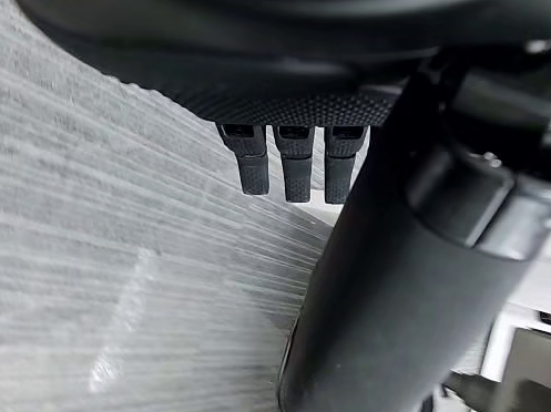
> Tell me which of the spot at (190,298) and the smooth dark rounded thumb shell at (394,292) is more distant from the lens.
The spot at (190,298).
> Find which of the spot at (160,328) and the spot at (245,92) lies farther from the camera.
The spot at (160,328).
> Of the spot at (304,135) and the spot at (400,258), which lies nearer to the camera?
The spot at (400,258).
> How much further from the lens than the spot at (46,155) is the spot at (232,179) (inches)?
Approximately 9.2 in.
> Tell me the distance between the smooth dark rounded thumb shell at (394,292) and the spot at (190,298). (Unit: inches)
Approximately 31.2 in.
> How much distance lies between the spot at (304,135) and the spot at (160,328), point to point (inches)?
Approximately 28.4 in.
> Between the spot at (245,92) and the spot at (400,258), what's the distance (inches)?
Approximately 1.8 in.
